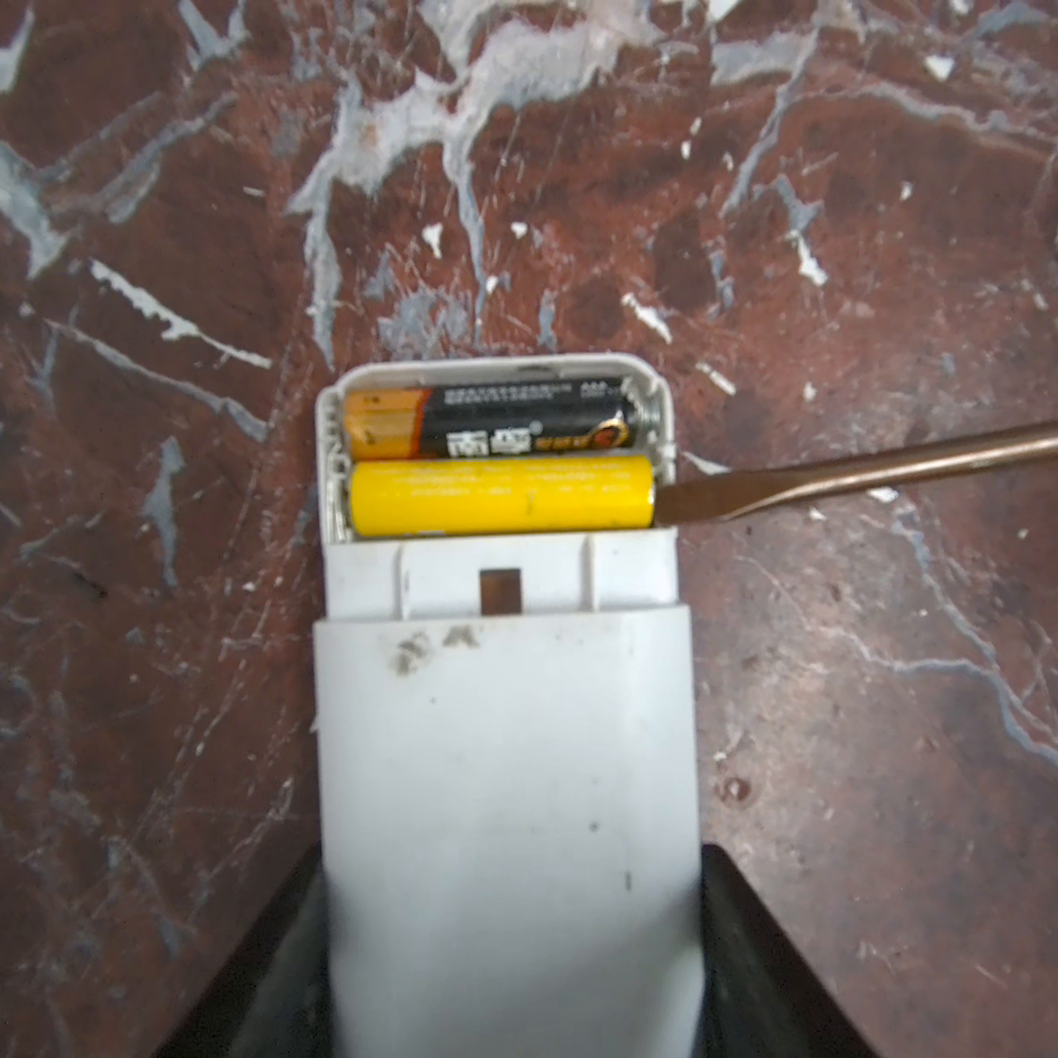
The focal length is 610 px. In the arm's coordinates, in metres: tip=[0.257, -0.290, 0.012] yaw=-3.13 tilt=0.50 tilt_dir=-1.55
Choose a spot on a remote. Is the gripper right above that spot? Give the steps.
Remote: pixel (504, 747)
Spot straight below the gripper: (522, 887)
Error right in the image ≈ -0.002 m
Error up in the image ≈ 0.024 m
Image right, in the arm's axes = (cos(yaw), sin(yaw)) = (cos(-3.13), sin(-3.13)) = (-1.000, -0.012)
Image up, in the arm's axes = (-sin(yaw), cos(yaw)) = (0.012, -1.000)
Move = error right · image right + error up · image up = -0.002 · (-1.000, -0.012) + 0.024 · (0.012, -1.000) = (0.002, -0.024) m
Target = tip + move = (0.257, -0.290) + (0.002, -0.024) = (0.259, -0.314) m
Distance to move = √(0.002² + (-0.024)²) = 0.024 m
Lined up (within 0.02 m)? 0.024 ≥ 0.02, so no
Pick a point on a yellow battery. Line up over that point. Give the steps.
Yellow battery: pixel (502, 495)
Spot straight below the gripper: (522, 887)
Error right in the image ≈ -0.002 m
Error up in the image ≈ 0.056 m
Image right, in the arm's axes = (cos(yaw), sin(yaw)) = (cos(-3.13), sin(-3.13)) = (-1.000, -0.012)
Image up, in the arm's axes = (-sin(yaw), cos(yaw)) = (0.012, -1.000)
Move = error right · image right + error up · image up = -0.002 · (-1.000, -0.012) + 0.056 · (0.012, -1.000) = (0.003, -0.056) m
Target = tip + move = (0.257, -0.290) + (0.003, -0.056) = (0.260, -0.346) m
Distance to move = √(0.003² + (-0.056)²) = 0.056 m
Lined up before moving (within 0.02 m)? 0.056 ≥ 0.02, so no
